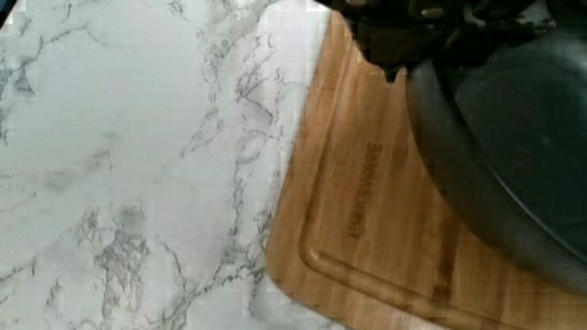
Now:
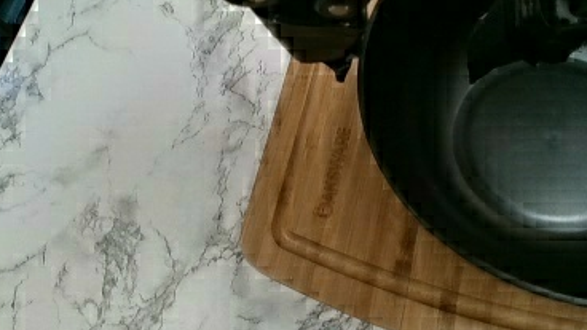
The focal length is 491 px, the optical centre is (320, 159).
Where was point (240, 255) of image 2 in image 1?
[258, 275]
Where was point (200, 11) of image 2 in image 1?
[212, 13]
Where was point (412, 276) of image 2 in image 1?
[451, 303]
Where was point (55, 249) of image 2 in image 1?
[46, 262]
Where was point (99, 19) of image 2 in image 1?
[99, 13]
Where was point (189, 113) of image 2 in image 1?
[200, 120]
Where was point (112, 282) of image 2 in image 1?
[113, 301]
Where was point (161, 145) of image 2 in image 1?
[170, 153]
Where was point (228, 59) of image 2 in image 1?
[243, 65]
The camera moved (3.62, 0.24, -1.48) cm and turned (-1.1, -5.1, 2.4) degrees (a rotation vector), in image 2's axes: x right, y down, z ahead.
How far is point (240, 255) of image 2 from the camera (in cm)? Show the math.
In image 1: (258, 275)
Lens distortion: small
Corrected for the turn = (258, 275) rotated by (1.1, 5.1, -2.4) degrees = (307, 266)
Shift in x = 307 - 240 = 67 px
Pixels from centre = 307 - 320 = -13 px
Depth = (focal length · move right - pixels from centre · move ahead) / shift = (491 · 3.62 - (-13) · (-1.48)) / 67 = (1777.42 - 19.24) / 67 = 1758.18 / 67 = 26.2 cm
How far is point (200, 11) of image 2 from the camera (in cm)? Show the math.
In image 1: (212, 13)
Lens distortion: small
Corrected for the turn = (212, 13) rotated by (1.1, 5.1, -2.4) degrees = (250, 9)
Shift in x = 250 - 200 = 50 px
Pixels from centre = 250 - 320 = -70 px
Depth = (focal length · move right - pixels from centre · move ahead) / shift = (491 · 3.62 - (-70) · (-1.48)) / 50 = (1777.42 - 103.6) / 50 = 1673.82 / 50 = 33.5 cm
